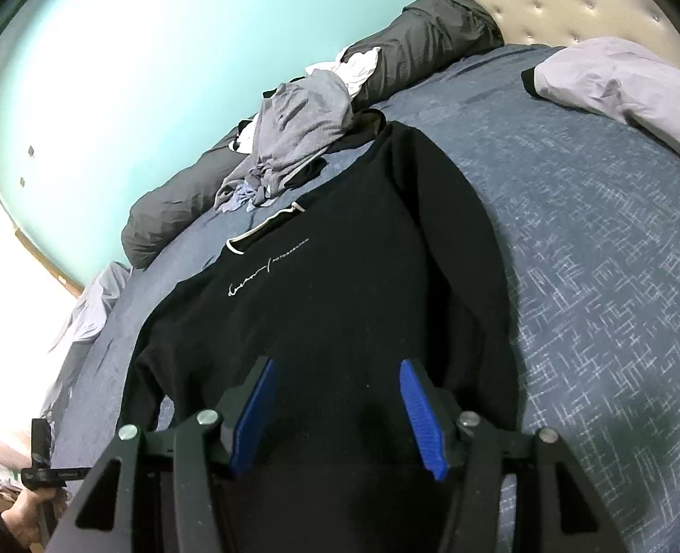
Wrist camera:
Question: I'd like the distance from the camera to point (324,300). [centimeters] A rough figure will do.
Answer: 25 cm from the camera.

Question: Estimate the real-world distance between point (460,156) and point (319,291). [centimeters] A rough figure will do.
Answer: Approximately 26 cm.

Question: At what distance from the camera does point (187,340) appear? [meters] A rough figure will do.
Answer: I'd say 0.34 m.

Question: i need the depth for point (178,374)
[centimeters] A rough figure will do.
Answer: Roughly 29 cm.

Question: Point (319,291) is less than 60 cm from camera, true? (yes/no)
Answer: Yes

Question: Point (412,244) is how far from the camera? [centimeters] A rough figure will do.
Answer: It's about 23 cm away.

